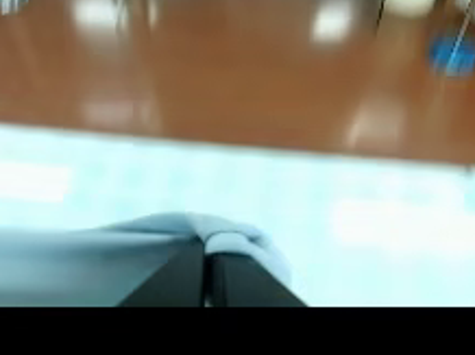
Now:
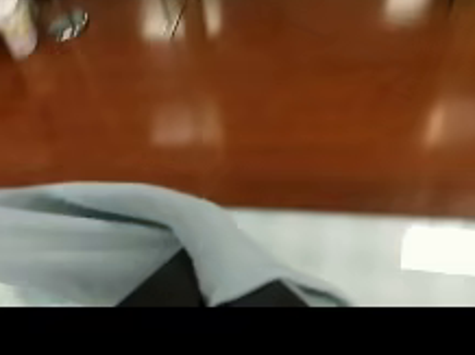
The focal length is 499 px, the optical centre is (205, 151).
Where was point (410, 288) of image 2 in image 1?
[354, 223]
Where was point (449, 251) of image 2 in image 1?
[387, 195]
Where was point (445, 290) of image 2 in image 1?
[382, 225]
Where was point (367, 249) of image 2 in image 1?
[318, 191]
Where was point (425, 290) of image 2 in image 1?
[366, 225]
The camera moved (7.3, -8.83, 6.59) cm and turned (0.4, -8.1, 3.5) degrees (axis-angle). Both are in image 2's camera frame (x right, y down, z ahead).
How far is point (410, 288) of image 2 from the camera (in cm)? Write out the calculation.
Same point in image 1: (354, 223)
Lens distortion: small
Without the rotation = (354, 223) rotated by (-0.4, 8.1, -3.5) degrees = (440, 219)
Parallax in y = 219 − 288 = -69 px
Pixels from centre = 219 − 151 = 68 px
Depth = (focal length × move down − pixels from centre × move ahead) / parallax = (499 × (-8.83) − 68 × 6.59) / (-69) = (-4406.17 − 448.12) / (-69) = -4854.29 / (-69) = 70.4 cm
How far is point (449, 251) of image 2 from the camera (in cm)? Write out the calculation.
Same point in image 1: (387, 195)
Lens distortion: small
Without the rotation = (387, 195) rotated by (-0.4, 8.1, -3.5) degrees = (475, 187)
Parallax in y = 187 − 251 = -64 px
Pixels from centre = 187 − 151 = 36 px
Depth = (focal length × move down − pixels from centre × move ahead) / parallax = (499 × (-8.83) − 36 × 6.59) / (-64) = (-4406.17 − 237.24) / (-64) = -4643.41 / (-64) = 72.6 cm
